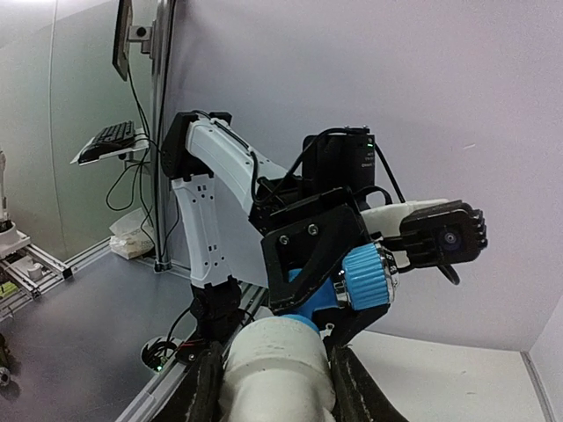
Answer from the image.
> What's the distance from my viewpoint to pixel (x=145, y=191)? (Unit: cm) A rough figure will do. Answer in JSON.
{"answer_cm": 80}
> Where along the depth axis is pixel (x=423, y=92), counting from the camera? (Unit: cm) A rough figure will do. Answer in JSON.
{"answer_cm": 50}
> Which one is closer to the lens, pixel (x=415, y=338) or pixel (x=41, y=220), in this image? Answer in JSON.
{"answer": "pixel (x=415, y=338)"}
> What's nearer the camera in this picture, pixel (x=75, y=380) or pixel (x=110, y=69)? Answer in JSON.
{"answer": "pixel (x=75, y=380)"}
